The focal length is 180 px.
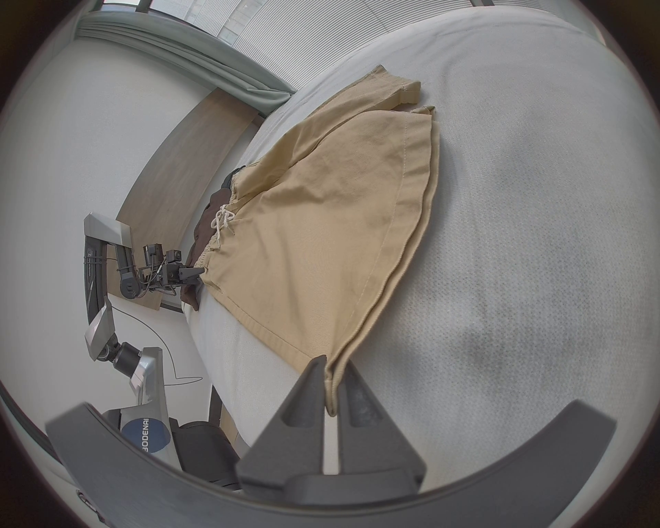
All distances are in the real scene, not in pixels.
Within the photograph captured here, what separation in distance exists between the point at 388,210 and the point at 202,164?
1202 millimetres

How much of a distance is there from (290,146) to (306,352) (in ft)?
0.819

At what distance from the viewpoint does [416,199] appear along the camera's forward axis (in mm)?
97

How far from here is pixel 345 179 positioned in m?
0.146

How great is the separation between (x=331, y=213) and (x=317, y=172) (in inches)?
2.06

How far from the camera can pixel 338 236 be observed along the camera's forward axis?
0.466ft

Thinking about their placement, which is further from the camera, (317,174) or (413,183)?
(317,174)

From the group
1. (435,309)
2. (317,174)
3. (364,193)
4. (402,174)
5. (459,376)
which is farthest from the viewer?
(317,174)

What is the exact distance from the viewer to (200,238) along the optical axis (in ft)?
1.604

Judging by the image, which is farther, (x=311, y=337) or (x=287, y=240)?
(x=287, y=240)

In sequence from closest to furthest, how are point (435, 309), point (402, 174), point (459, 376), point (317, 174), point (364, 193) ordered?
point (459, 376) → point (435, 309) → point (402, 174) → point (364, 193) → point (317, 174)

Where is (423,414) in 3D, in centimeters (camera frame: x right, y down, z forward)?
(4.9, 7.6, 6.8)

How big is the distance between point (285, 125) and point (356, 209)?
0.577m

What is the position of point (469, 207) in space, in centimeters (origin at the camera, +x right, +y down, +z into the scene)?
(8.5, -3.5, 8.7)

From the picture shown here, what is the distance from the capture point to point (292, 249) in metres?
0.174

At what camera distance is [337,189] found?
0.502 feet

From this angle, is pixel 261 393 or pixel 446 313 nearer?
pixel 446 313

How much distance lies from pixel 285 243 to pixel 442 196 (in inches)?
5.89

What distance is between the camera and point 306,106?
45.2 cm

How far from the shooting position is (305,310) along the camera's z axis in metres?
0.137

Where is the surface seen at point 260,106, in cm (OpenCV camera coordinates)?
(-47.1, -110.1, 93.0)

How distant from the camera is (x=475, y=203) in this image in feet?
0.278

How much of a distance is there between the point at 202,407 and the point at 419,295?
4.912ft
